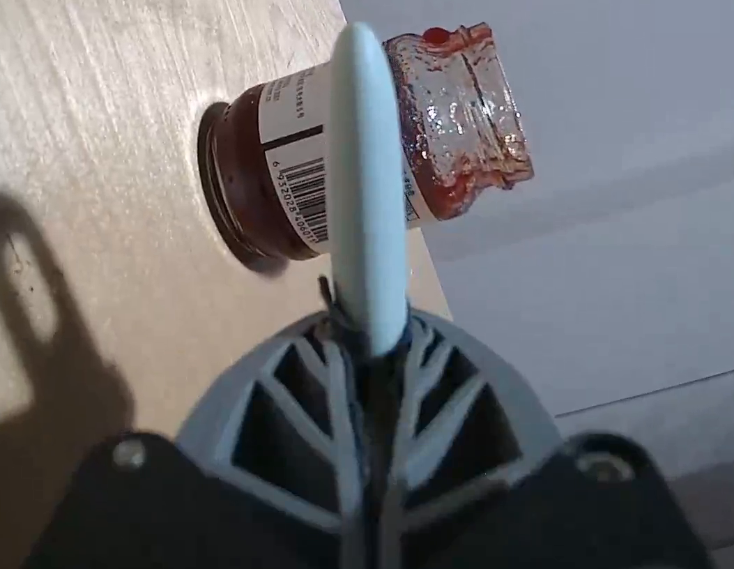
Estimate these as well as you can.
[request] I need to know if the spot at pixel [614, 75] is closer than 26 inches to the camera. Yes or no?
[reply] no
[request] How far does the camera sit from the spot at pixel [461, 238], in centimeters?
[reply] 174.3 centimeters
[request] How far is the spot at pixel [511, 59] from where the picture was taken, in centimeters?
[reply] 163.1 centimeters
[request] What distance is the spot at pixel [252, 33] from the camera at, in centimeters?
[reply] 26.1 centimeters
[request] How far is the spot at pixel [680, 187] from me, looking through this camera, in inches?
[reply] 61.1 inches
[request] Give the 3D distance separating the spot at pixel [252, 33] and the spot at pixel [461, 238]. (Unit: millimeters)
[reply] 1510 millimeters
